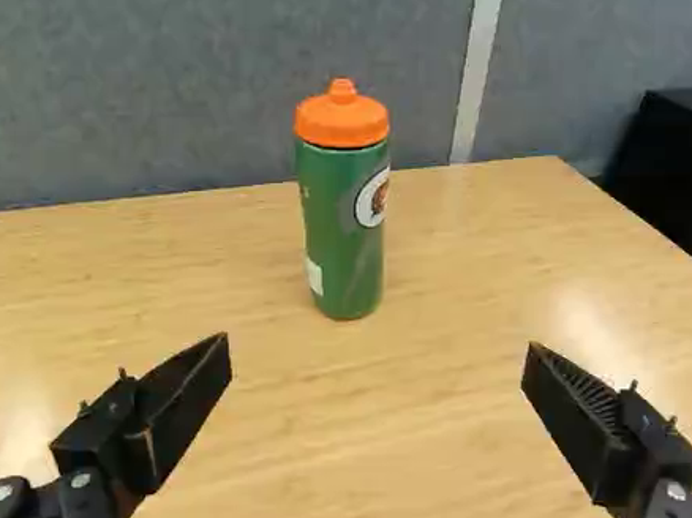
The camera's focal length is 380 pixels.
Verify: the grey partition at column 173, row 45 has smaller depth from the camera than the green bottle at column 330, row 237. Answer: No
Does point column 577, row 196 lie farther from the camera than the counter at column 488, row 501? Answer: Yes
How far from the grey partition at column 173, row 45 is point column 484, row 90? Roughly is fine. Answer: The distance of point column 484, row 90 from the grey partition at column 173, row 45 is about 45 cm.
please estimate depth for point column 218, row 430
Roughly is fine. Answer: Point column 218, row 430 has a depth from the camera of 29 cm.
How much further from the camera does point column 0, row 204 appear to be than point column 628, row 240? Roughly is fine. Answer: The depth of point column 0, row 204 exceeds that of point column 628, row 240 by 10 cm.
